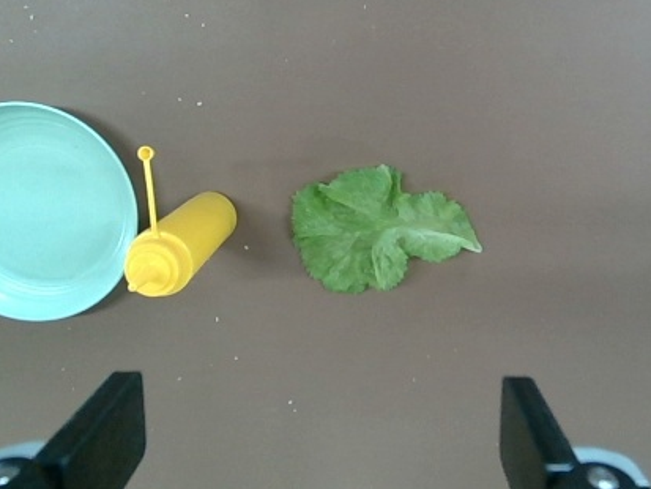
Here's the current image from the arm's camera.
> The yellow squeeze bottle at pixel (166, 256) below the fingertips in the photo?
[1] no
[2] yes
[1] no
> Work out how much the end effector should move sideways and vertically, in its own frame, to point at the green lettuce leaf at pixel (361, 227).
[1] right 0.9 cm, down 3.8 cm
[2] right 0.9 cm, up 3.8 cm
[1] right 0.9 cm, down 3.8 cm
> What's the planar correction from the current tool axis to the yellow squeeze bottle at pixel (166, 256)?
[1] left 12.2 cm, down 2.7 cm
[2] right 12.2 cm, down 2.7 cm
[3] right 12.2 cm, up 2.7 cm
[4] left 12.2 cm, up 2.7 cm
[1] left 12.2 cm, down 2.7 cm
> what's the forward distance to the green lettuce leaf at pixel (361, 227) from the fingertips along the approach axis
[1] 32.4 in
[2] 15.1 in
[2] 15.1 in
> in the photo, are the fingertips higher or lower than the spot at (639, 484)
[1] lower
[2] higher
[2] higher
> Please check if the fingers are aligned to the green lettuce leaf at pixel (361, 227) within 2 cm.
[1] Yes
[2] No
[2] No
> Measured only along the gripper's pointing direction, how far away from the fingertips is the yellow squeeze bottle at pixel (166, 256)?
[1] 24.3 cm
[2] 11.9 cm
[1] 24.3 cm
